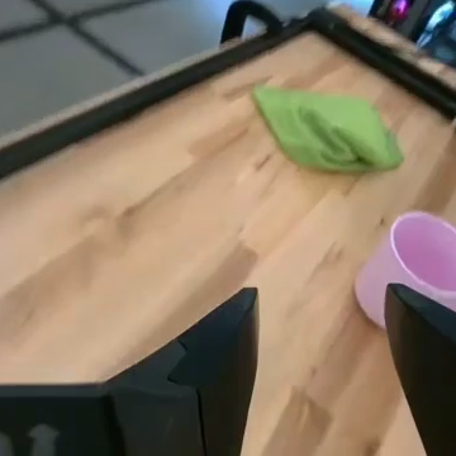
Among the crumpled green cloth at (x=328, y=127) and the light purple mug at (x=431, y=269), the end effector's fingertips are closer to the light purple mug.
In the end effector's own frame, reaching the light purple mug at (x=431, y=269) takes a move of 5.2 inches right, 4.4 inches down and 10.3 inches forward.
